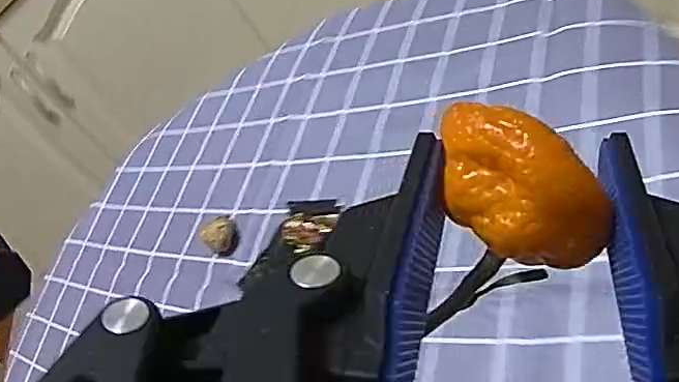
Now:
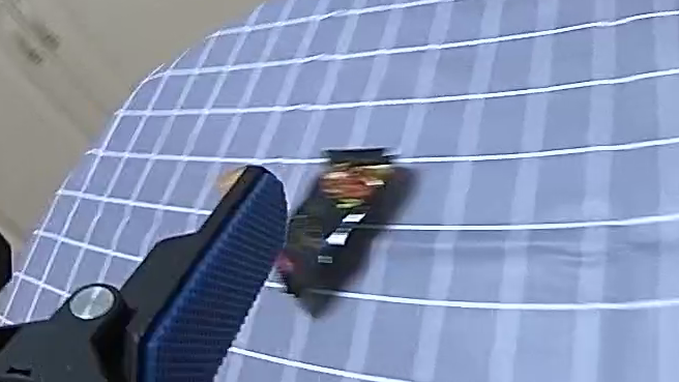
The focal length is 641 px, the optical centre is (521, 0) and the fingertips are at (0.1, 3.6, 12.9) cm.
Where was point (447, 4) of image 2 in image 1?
[400, 65]
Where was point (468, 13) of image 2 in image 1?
[420, 74]
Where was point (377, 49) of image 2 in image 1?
[339, 108]
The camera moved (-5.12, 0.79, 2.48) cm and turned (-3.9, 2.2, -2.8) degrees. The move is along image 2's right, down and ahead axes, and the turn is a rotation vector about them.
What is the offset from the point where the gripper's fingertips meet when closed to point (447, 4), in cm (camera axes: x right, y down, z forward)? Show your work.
Match in image 1: (400, 65)
Lens distortion: small
With the camera's turn undone = (400, 65) rotated by (3.9, -2.2, 2.8) degrees = (373, 15)
Parallax in x = 373 − 447 = -74 px
Pixels from centre = 373 − 521 = -148 px
Depth = (focal length × move right − pixels from centre × move ahead) ÷ parallax = (641 × (-5.12) − (-148) × 2.48) ÷ (-74) = (-3281.92 − (-367.04)) ÷ (-74) = -2914.88 ÷ (-74) = 39.4 cm
Right of the camera = (x − centre x) × depth ÷ focal length = (447 − 521) × 39.4 ÷ 641 = -4.5 cm
Down from the camera = (y − centre y) × depth ÷ focal length = (4 − 0) × 39.4 ÷ 641 = 0.2 cm
From the fingertips = (right, down, depth) − fingertips = (-4.5, 0.2, 39.4) − (0.1, 3.6, 12.9) = (-4.6, -3.4, 26.5) cm
Would the fingertips close on that exact spot? no
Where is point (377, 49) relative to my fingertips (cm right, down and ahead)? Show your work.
Match in image 1: (339, 108)
Lens distortion: too large to triangulate
Estimated depth ≈ 38.1 cm
Right of the camera ≈ -8.8 cm
Down from the camera ≈ 2.9 cm
From the fingertips = (right, down, depth) − fingertips = (-8.8, 2.9, 38.1) − (0.1, 3.6, 12.9) = (-8.9, -0.7, 25.2) cm
Would the fingertips close on that exact spot? no
